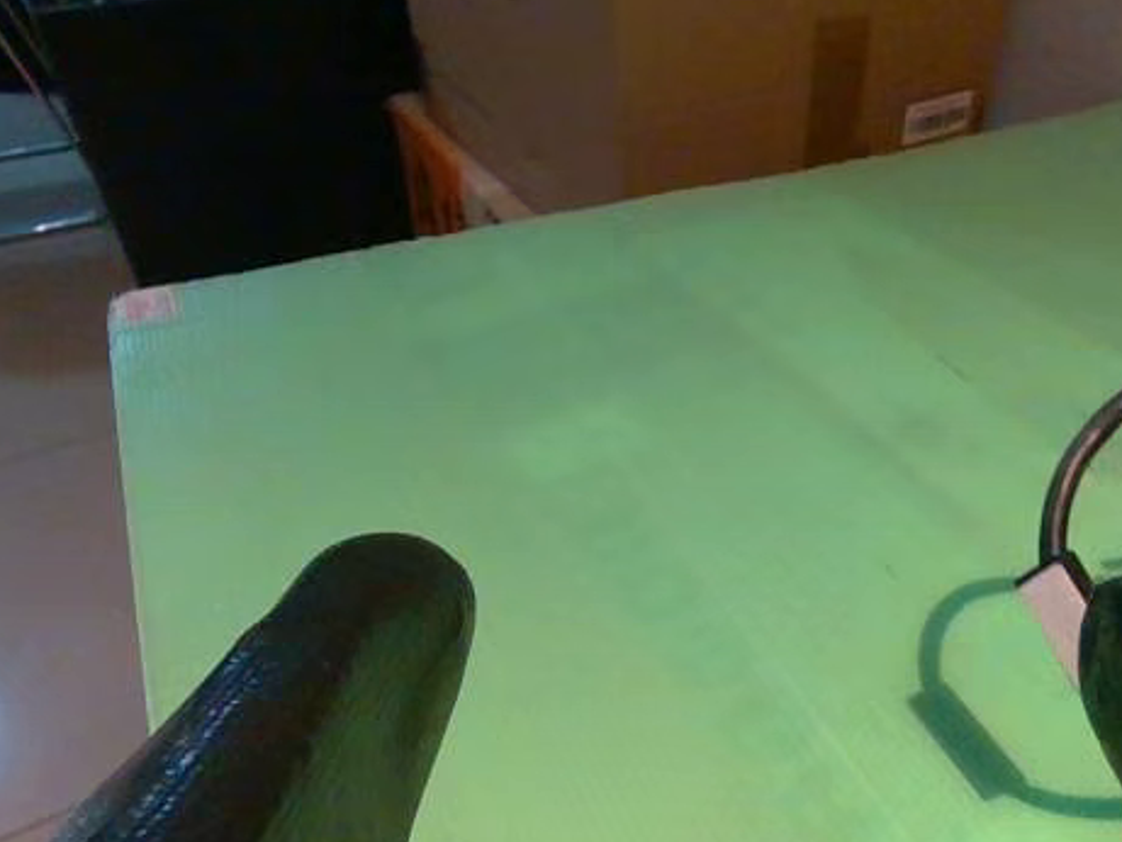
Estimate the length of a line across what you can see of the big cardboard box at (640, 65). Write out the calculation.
Actual span ≈ 42.6 cm
Edge pixels: (424, 65), (994, 65)
Span in pixels = 994 − 424 = 570 px
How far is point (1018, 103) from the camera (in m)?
0.684
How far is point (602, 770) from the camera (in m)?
0.232
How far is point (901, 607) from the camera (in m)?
0.279
